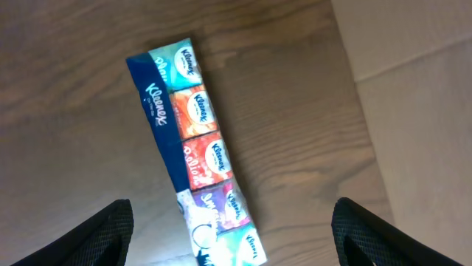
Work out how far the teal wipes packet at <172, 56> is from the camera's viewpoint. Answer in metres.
0.253 m
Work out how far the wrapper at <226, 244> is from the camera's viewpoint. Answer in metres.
0.255 m
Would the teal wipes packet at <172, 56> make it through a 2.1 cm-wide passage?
no
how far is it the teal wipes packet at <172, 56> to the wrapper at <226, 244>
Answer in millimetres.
208 mm
